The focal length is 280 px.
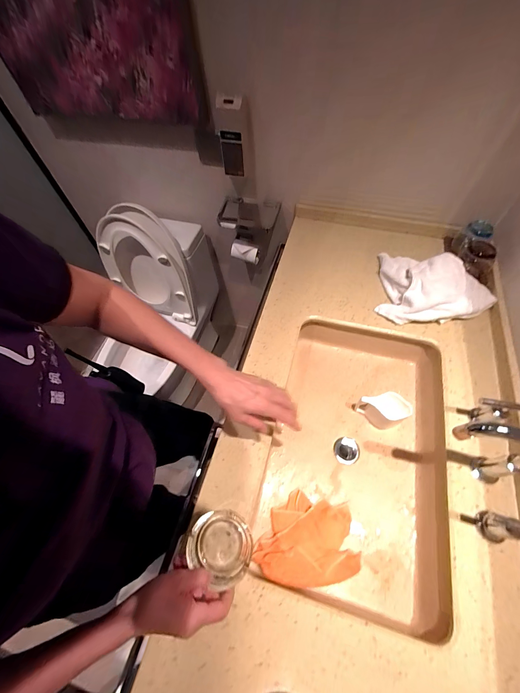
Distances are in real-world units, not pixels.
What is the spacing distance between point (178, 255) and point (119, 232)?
0.694 feet

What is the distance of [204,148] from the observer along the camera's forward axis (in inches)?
34.08

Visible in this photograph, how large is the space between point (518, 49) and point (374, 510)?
1055mm

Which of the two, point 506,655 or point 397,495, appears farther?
point 397,495

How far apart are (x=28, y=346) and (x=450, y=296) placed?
82.7 centimetres

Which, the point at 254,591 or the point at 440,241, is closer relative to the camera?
the point at 254,591

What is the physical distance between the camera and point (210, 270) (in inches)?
54.47

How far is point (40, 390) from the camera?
236mm

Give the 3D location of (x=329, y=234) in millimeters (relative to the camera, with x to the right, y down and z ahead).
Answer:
(238, -387, 963)

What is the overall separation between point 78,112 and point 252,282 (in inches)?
32.49

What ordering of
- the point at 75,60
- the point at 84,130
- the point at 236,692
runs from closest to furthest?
the point at 236,692, the point at 75,60, the point at 84,130

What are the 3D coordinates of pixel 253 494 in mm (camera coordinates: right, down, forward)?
(-13, 289, 545)

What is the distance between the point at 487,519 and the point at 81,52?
4.622 feet

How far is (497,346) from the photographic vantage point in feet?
2.178

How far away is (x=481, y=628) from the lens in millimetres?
441

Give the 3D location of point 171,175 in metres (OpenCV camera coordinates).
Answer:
(-0.364, -0.702, 1.149)

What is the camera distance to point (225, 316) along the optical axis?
5.380 ft

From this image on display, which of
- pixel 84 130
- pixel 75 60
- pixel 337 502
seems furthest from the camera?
pixel 84 130

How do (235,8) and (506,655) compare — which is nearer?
(506,655)

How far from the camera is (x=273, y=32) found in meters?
0.631

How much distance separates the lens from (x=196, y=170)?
1084mm

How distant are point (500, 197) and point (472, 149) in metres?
0.193

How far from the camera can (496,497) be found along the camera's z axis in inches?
20.89
